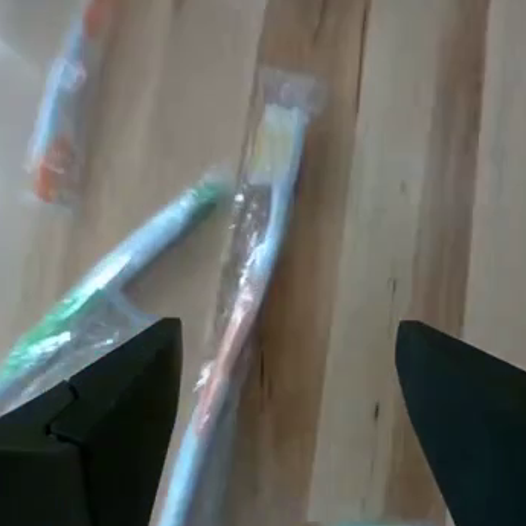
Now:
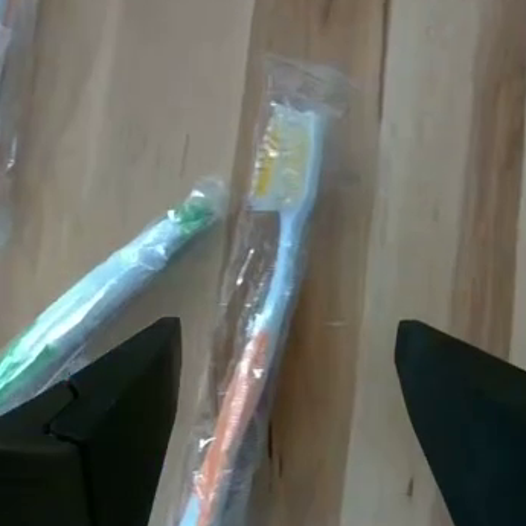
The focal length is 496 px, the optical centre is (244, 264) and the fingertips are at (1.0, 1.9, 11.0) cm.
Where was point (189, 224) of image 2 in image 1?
[202, 198]
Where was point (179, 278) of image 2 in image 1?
[194, 240]
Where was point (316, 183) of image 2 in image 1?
[298, 165]
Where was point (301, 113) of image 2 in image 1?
[285, 110]
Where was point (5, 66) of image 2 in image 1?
[80, 90]
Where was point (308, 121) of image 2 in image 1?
[291, 116]
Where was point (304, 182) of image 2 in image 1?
[288, 163]
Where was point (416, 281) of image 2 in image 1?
[385, 244]
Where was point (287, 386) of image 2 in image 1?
[276, 319]
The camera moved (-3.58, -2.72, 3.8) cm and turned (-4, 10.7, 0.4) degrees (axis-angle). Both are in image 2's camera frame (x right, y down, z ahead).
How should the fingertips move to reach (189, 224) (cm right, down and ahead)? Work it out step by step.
In image 1: (202, 198)
Lens distortion: small
Corrected for the turn = (202, 198) rotated by (4, -10.7, -0.4) degrees = (104, 160)
Disparity in x = 104 - 189 = -85 px
Pixels from centre = 104 - 244 = -140 px
Depth = (focal length · move right - pixels from centre · move ahead) / disparity = (496 · (-3.58) - (-140) · 3.8) / (-85) = (-1775.68 - (-532)) / (-85) = -1243.68 / (-85) = 14.6 cm
Right of the camera = (x - centre x) · depth / focal length = (189 - 244) · 14.6 / 496 = -1.6 cm
Down from the camera = (y - centre y) · depth / focal length = (224 - 264) · 14.6 / 496 = -1.2 cm
From the fingertips = (right, down, depth) - fingertips = (-1.6, -1.2, 14.6) - (1.0, 1.9, 11.0) = (-2.6, -3.1, 3.6) cm
Between the fingers? no
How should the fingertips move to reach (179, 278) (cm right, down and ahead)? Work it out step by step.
In image 1: (194, 240)
Lens distortion: small
Corrected for the turn = (194, 240) rotated by (4, -10.7, -0.4) degrees = (97, 204)
Disparity in x = 97 - 179 = -82 px
Pixels from centre = 97 - 244 = -147 px
Depth = (focal length · move right - pixels from centre · move ahead) / disparity = (496 · (-3.58) - (-147) · 3.8) / (-82) = (-1775.68 - (-558.6)) / (-82) = -1217.08 / (-82) = 14.8 cm
Right of the camera = (x - centre x) · depth / focal length = (179 - 244) · 14.8 / 496 = -1.9 cm
Down from the camera = (y - centre y) · depth / focal length = (278 - 264) · 14.8 / 496 = 0.4 cm
From the fingertips = (right, down, depth) - fingertips = (-1.9, 0.4, 14.8) - (1.0, 1.9, 11.0) = (-2.9, -1.5, 3.8) cm
Between the fingers? no
